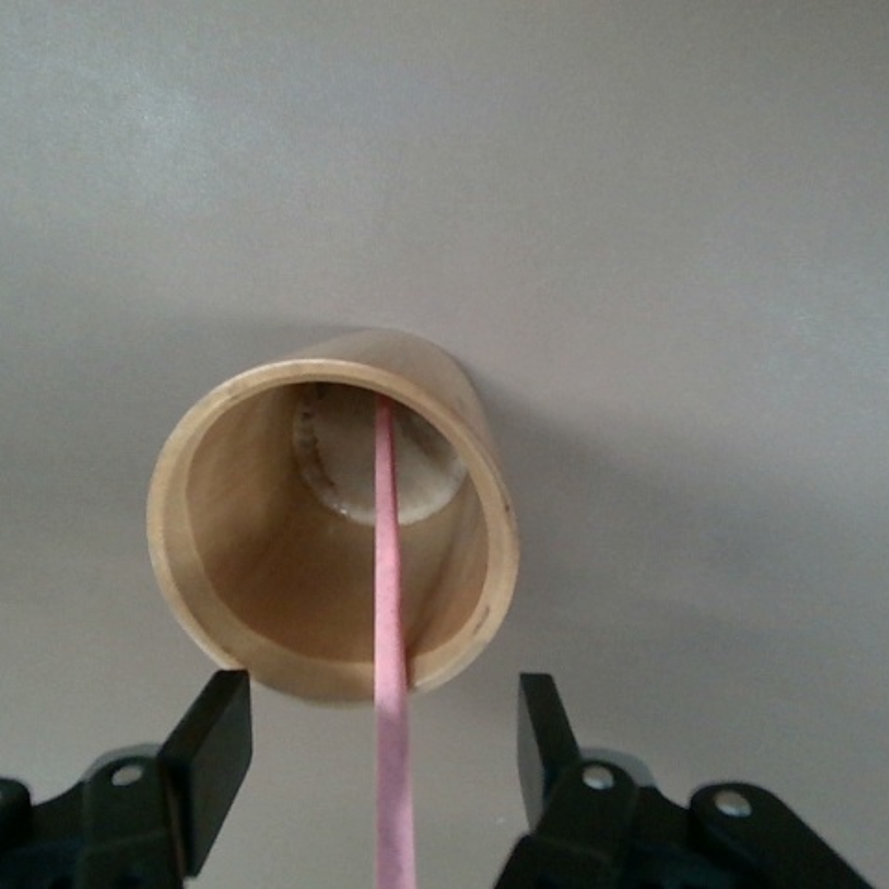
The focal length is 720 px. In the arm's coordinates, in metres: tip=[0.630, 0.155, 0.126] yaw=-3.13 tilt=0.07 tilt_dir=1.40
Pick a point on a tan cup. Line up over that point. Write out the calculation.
Tan cup: at (260, 500)
Going straight down, the gripper lands at: (389, 708)
Offset right in the picture ≈ -0.041 m
Offset up in the picture ≈ 0.035 m
Picture right, in the arm's axes = (cos(yaw), sin(yaw)) = (cos(-3.13), sin(-3.13)) = (-1.000, -0.012)
Picture up, in the arm's axes = (-sin(yaw), cos(yaw)) = (0.012, -1.000)
Move = offset right · picture right + offset up · picture up = -0.041 · (-1.000, -0.012) + 0.035 · (0.012, -1.000) = (0.041, -0.035) m
Goal = tip + move = (0.630, 0.155) + (0.041, -0.035) = (0.671, 0.120) m
Distance to move = √(0.041² + (-0.035)²) = 0.054 m
Lined up before the move (within 0.02 m)? 0.054 ≥ 0.02, so no
